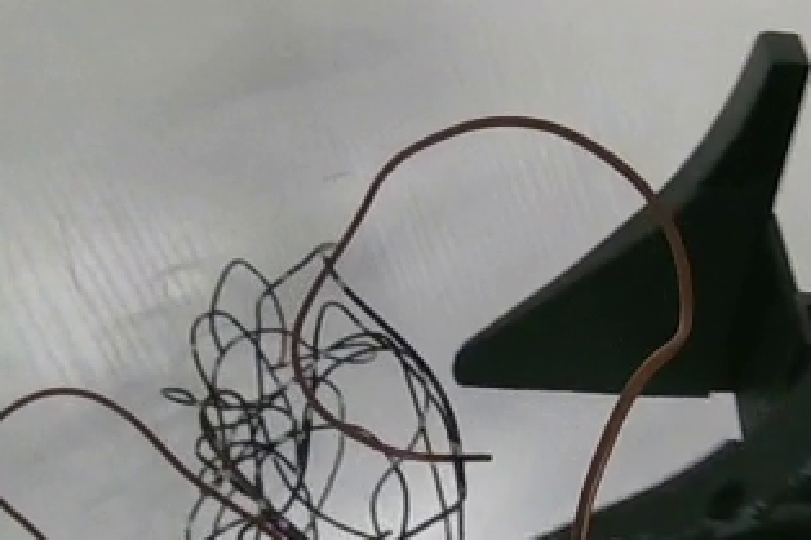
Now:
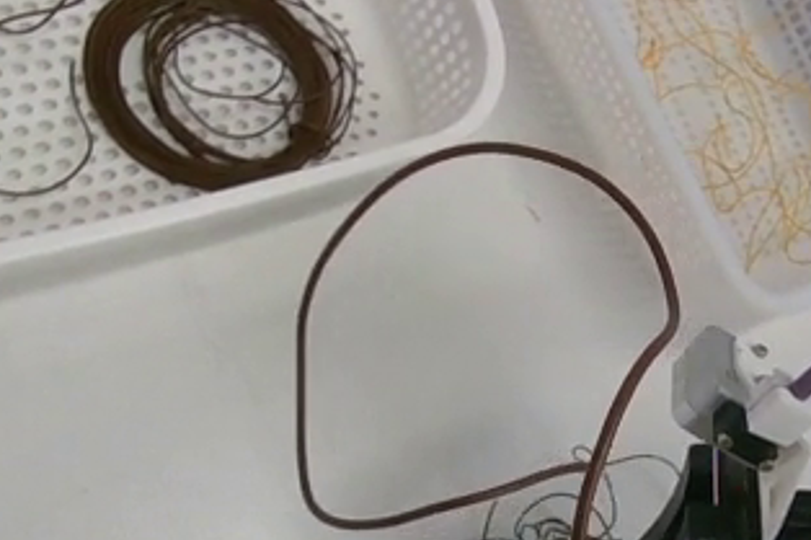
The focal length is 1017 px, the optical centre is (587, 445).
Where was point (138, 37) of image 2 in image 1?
out of view
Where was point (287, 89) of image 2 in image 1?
out of view
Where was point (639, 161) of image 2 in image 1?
out of view
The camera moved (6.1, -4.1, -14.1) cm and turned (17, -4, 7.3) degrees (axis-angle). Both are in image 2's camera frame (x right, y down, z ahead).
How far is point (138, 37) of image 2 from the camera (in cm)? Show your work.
Match in image 1: out of view, so can't triangulate
Depth by eye ≈ 54.0 cm
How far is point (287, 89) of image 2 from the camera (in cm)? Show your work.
Match in image 1: out of view, so can't triangulate
Depth by eye ≈ 57.5 cm
